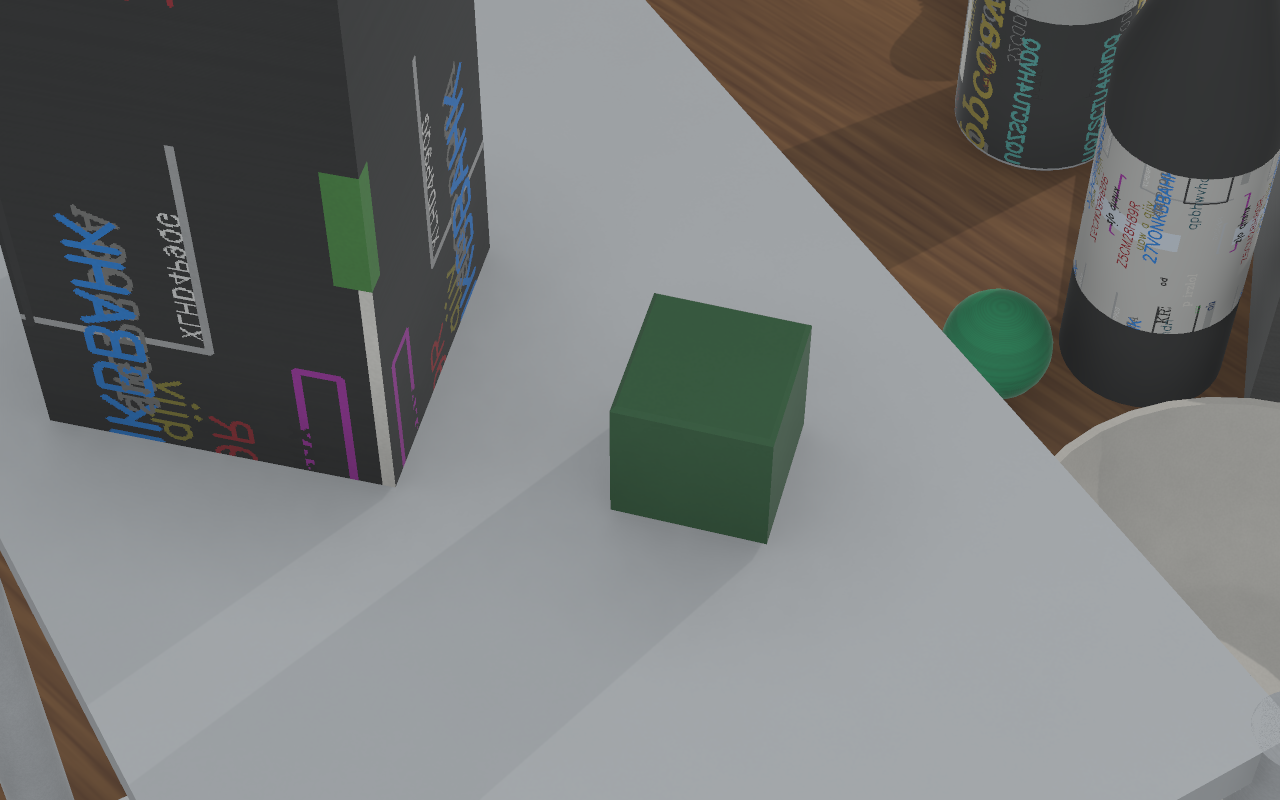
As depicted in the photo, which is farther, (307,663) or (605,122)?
(605,122)

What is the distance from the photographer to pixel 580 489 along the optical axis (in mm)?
498

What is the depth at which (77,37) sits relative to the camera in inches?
16.53

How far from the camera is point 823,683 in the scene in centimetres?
46.7

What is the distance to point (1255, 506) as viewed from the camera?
82.5 centimetres

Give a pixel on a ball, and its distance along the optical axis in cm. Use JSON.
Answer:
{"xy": [1002, 339], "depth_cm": 85.0}

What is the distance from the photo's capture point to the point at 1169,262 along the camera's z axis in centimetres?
81.9

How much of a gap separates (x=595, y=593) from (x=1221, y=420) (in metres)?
0.396

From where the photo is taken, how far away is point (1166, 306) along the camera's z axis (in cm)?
83.5

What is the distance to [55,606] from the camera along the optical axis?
1.569 ft

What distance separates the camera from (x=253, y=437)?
19.51 inches

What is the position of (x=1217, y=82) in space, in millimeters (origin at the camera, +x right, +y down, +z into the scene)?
(182, -100, 764)

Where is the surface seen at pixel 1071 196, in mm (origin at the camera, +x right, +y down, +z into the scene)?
(168, -79, 947)

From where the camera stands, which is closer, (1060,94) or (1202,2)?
(1202,2)

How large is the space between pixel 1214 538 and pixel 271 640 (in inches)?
17.43

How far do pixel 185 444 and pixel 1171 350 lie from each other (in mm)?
449

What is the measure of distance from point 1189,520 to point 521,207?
0.358 meters

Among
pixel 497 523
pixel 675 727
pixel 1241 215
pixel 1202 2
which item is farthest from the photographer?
pixel 1241 215
